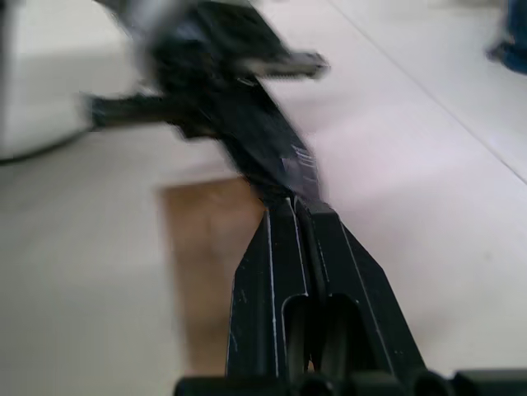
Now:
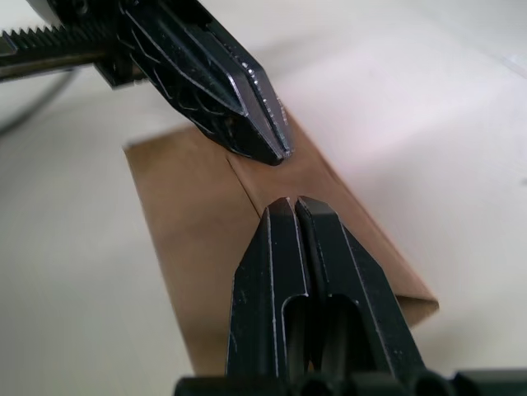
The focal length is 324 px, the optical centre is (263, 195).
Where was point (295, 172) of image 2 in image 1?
hidden
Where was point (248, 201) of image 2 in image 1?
hidden
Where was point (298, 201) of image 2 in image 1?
on the gripper
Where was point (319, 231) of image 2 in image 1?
on the gripper
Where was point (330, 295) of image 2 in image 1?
on the gripper
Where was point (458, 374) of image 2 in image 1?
on the gripper
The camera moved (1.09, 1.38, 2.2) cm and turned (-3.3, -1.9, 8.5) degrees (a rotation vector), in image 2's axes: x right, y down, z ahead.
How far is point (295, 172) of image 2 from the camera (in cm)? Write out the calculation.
In image 1: hidden, so can't triangulate
Depth by eye ≈ 11.7 cm
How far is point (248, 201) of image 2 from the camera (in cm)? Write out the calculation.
In image 1: hidden, so can't triangulate
Depth by eye ≈ 11.4 cm
